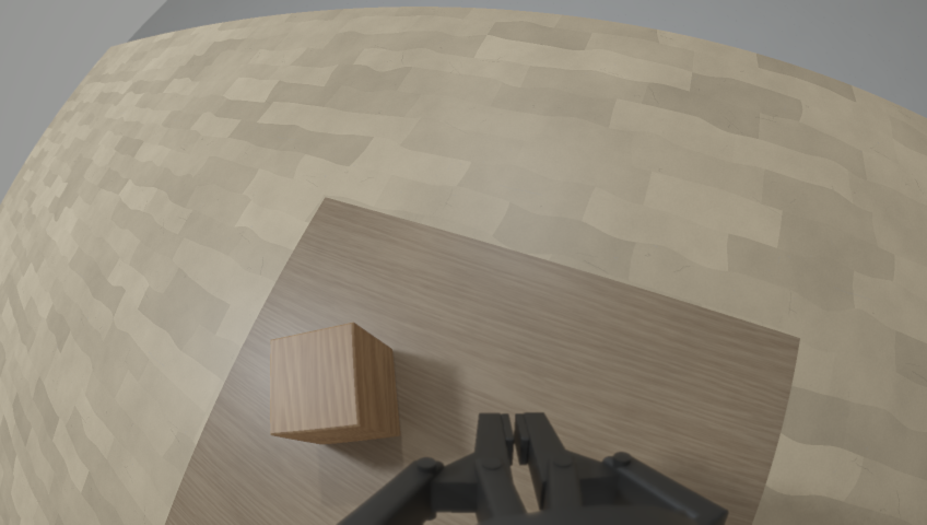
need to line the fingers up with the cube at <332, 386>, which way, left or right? Left
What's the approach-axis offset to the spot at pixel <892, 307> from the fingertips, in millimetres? 32 mm
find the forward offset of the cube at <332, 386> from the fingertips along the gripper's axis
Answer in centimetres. 4.5 cm
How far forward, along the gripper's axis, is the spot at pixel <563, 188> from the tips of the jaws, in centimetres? 12.3 cm
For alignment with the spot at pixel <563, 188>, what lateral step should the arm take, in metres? Right by 0.042 m
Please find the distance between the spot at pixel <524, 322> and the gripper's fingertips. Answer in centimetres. 8.8 cm
